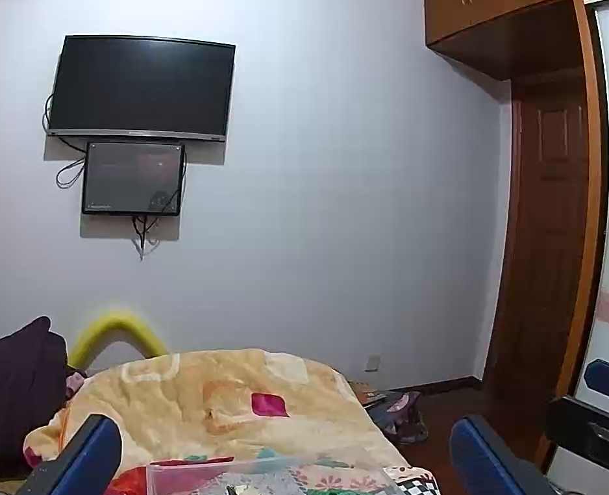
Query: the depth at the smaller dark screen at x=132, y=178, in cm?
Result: About 144.4 centimetres
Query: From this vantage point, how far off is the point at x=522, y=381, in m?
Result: About 2.049 metres
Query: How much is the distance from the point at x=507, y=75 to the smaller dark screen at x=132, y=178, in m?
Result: About 2.280 metres
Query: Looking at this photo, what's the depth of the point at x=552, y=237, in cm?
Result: About 197.2 centimetres
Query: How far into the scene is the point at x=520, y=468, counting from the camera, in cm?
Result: About 7.2 centimetres
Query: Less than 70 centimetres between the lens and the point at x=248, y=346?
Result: No
